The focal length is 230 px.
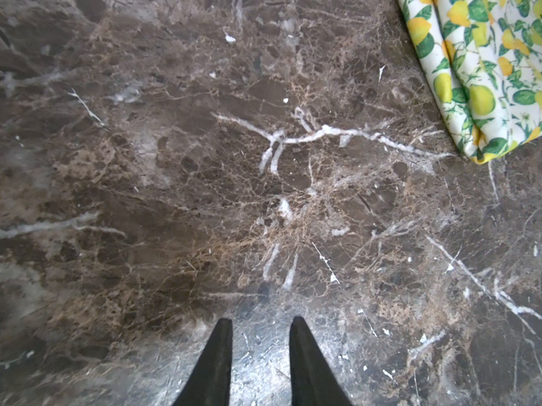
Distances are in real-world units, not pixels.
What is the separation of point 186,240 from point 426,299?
0.640 feet

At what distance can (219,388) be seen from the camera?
6.8 centimetres

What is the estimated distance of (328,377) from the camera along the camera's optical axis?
66 mm

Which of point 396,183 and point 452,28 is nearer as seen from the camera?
point 396,183

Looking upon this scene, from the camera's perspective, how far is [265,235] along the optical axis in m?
0.154

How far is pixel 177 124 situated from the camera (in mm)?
144

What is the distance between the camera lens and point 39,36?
12.4 cm

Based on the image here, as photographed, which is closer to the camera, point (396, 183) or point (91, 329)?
point (91, 329)

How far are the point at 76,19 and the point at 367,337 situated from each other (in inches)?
10.77

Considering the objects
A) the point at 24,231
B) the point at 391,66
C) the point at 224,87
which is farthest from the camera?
the point at 391,66

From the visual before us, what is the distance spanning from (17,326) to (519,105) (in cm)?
40.4

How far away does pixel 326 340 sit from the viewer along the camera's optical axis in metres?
0.159

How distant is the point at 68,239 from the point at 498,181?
1.201 feet

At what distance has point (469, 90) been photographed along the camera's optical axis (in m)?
0.220

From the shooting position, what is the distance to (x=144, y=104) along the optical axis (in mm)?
138

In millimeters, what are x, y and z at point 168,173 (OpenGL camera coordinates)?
(-64, 17, -138)

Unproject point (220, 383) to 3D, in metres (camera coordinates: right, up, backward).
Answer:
(-0.016, -0.052, -0.070)
